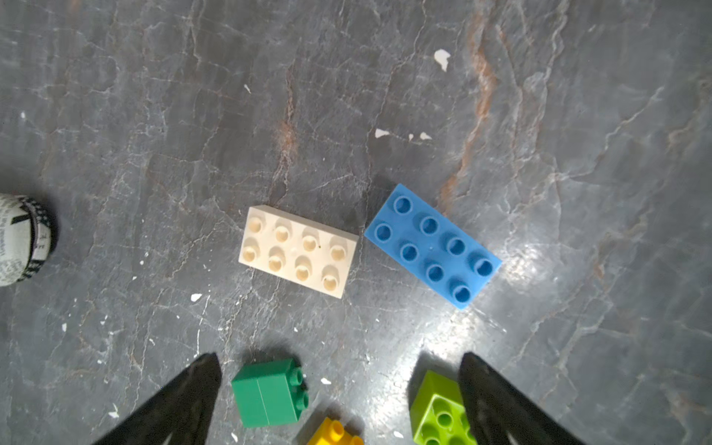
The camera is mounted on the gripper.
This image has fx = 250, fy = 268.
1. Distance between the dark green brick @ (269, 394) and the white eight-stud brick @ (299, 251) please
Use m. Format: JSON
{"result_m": 0.090}
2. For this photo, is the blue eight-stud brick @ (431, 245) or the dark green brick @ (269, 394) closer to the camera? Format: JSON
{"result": "blue eight-stud brick"}
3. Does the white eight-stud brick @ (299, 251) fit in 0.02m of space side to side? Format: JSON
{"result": false}
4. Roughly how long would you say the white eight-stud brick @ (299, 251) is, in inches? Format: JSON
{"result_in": 2.5}
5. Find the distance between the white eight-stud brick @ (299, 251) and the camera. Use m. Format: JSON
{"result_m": 0.139}
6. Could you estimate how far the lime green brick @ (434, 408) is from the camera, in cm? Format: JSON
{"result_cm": 13.7}
